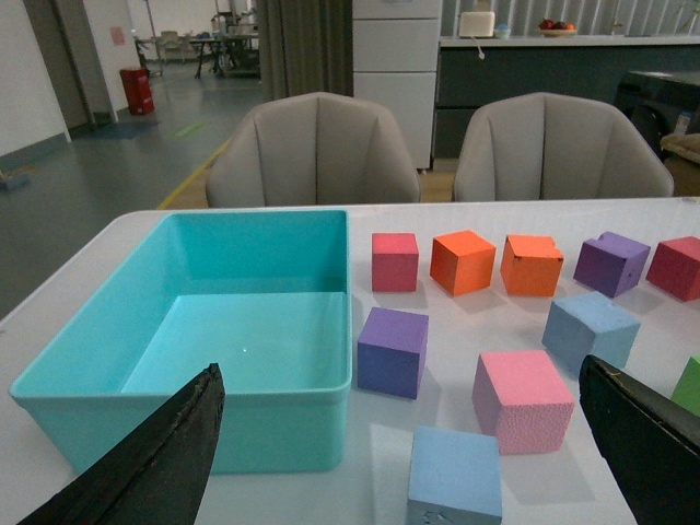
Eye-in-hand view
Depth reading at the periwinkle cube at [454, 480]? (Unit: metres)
0.281

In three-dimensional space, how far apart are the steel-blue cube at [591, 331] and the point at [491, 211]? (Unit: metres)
0.445

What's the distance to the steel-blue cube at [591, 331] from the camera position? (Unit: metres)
0.413

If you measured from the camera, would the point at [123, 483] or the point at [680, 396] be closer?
point at [123, 483]

